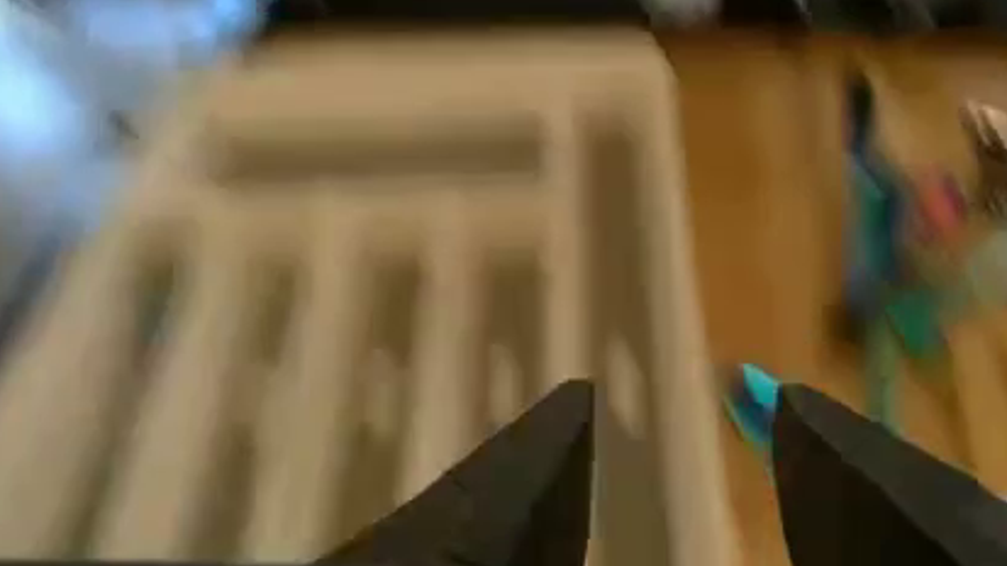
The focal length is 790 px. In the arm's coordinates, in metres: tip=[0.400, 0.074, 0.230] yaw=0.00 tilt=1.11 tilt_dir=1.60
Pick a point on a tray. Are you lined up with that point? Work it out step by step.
Tray: pixel (315, 301)
Going straight down, the gripper lands: below the image
Offset right in the image ≈ -0.179 m
Offset up in the image ≈ 0.212 m
Image right, in the arm's axes = (cos(yaw), sin(yaw)) = (cos(0.00), sin(0.00)) = (1.000, 0.000)
Image up, in the arm's axes = (-sin(yaw), cos(yaw)) = (0.000, 1.000)
Move = offset right × image right + offset up × image up = -0.179 × (1.000, 0.000) + 0.212 × (0.000, 1.000) = (-0.179, 0.212) m
New position = tip + move = (0.400, 0.074) + (-0.179, 0.212) = (0.221, 0.286) m
Distance to move = √((-0.179)² + 0.212²) = 0.277 m
Lined up (within 0.02 m)? 0.277 ≥ 0.02, so no
